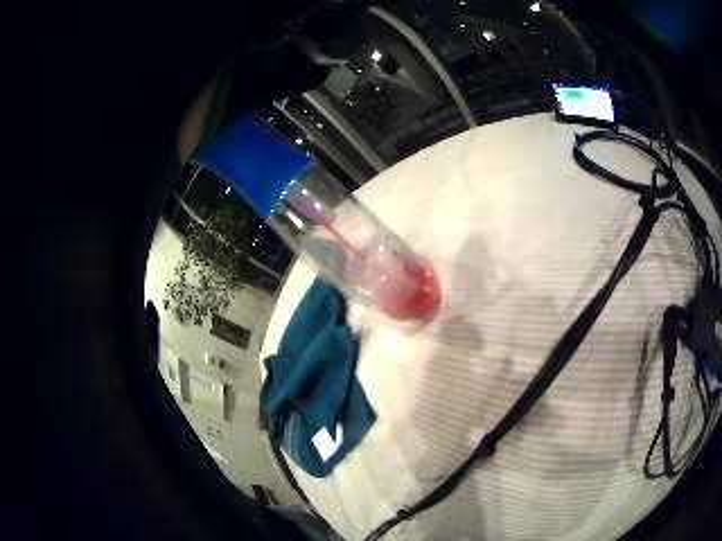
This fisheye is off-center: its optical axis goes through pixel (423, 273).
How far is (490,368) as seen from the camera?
120 mm

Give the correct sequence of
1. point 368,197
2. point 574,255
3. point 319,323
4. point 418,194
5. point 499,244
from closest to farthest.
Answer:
1. point 574,255
2. point 499,244
3. point 319,323
4. point 418,194
5. point 368,197

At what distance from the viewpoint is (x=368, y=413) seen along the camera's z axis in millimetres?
148

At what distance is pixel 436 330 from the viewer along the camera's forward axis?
16.4 centimetres

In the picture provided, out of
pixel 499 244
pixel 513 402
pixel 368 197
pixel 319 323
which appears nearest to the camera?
pixel 513 402

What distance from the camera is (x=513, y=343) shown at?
12.1 centimetres

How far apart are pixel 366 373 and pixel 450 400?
10.4cm

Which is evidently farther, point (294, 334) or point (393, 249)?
point (294, 334)

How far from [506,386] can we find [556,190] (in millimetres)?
205

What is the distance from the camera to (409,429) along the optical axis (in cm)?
12.2

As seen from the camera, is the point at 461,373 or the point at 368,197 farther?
the point at 368,197

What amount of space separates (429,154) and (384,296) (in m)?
0.431

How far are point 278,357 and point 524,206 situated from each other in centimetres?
44.7

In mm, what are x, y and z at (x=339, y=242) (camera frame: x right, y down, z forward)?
(-54, -20, 110)

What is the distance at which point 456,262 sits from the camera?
0.630 feet

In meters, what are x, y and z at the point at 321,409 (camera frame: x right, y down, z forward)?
(-0.134, 0.180, 0.174)

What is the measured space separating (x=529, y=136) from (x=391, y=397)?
0.439 meters

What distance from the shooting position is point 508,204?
19.1 cm

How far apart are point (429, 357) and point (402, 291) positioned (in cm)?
6.5

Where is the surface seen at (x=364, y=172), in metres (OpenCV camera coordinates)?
(-0.796, -1.354, 2.171)

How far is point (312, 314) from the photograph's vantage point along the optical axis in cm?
25.8

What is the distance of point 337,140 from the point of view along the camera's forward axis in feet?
5.556

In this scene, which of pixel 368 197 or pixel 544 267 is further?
pixel 368 197
